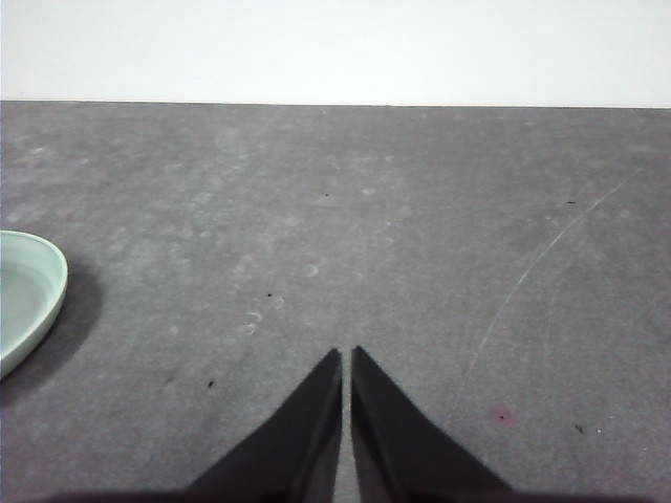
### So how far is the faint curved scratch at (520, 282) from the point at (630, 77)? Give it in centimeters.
47.8

